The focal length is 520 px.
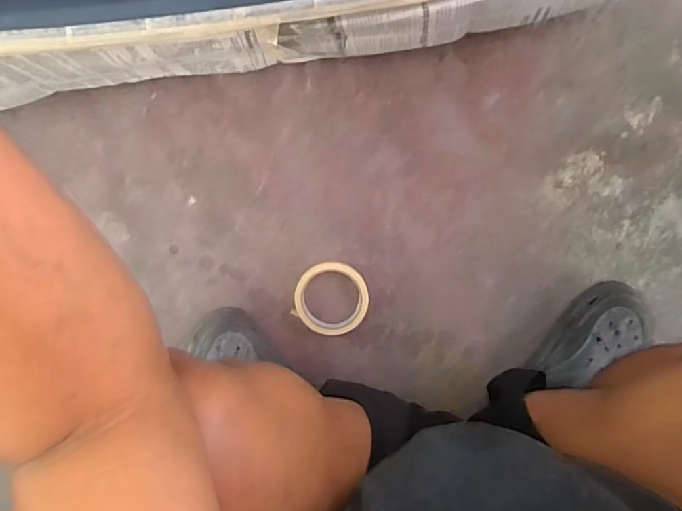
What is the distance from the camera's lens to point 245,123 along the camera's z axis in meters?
0.665

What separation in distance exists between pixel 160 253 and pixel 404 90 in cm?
38.1

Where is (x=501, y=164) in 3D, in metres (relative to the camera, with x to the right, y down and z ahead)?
(0.208, -0.119, 0.680)

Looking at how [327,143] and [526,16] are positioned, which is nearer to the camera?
[526,16]

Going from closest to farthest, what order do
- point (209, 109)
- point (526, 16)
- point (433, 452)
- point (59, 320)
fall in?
point (59, 320)
point (433, 452)
point (526, 16)
point (209, 109)

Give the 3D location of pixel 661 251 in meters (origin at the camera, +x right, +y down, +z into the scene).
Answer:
(0.425, -0.005, 0.701)

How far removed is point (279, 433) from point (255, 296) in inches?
14.30

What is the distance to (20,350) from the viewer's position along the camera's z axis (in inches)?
8.22

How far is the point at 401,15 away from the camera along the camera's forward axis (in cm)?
50.3

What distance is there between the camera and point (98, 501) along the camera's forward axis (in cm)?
22.1

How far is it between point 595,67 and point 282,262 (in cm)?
47.0

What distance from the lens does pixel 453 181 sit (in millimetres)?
686

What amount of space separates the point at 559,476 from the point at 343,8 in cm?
41.3

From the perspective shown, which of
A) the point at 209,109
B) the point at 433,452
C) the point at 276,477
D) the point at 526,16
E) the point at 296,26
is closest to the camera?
the point at 276,477

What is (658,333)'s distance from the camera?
712 mm

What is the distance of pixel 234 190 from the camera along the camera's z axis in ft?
2.223

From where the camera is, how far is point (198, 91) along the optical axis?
659mm

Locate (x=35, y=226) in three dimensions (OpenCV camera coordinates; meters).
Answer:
(-0.119, -0.011, 0.201)

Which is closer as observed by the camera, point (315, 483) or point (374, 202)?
point (315, 483)

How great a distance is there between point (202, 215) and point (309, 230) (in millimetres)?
141

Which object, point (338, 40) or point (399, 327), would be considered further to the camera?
point (399, 327)

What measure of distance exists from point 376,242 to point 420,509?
0.404 m

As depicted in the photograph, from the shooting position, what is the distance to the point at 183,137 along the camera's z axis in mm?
666
